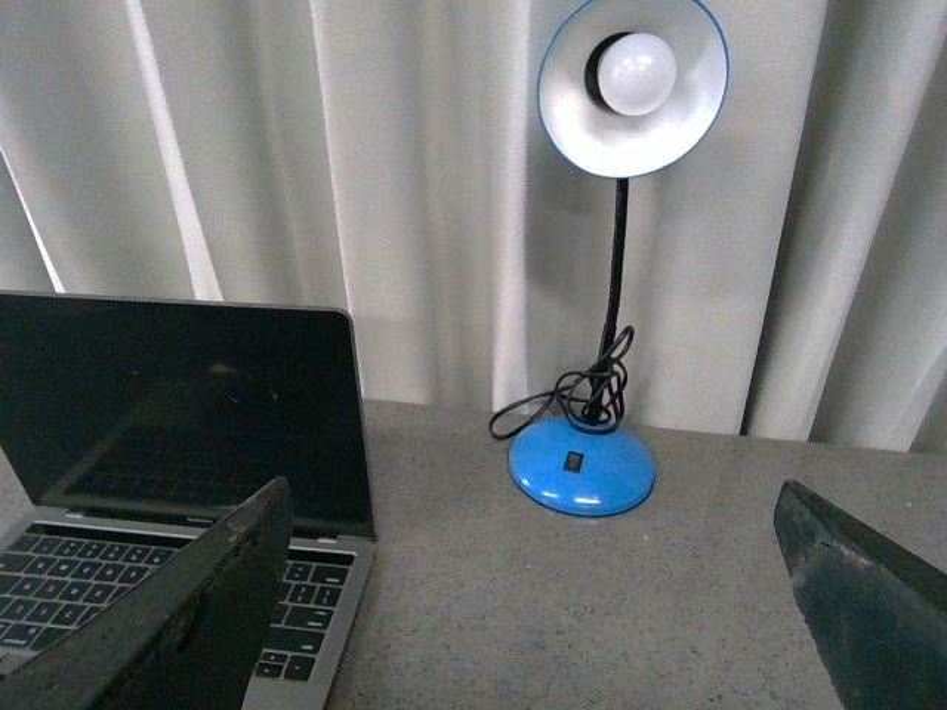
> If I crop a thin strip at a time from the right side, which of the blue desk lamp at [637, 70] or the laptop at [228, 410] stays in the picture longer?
the laptop
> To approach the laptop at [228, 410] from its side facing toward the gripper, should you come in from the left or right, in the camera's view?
right
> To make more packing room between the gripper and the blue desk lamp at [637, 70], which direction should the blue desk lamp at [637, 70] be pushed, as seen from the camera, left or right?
right
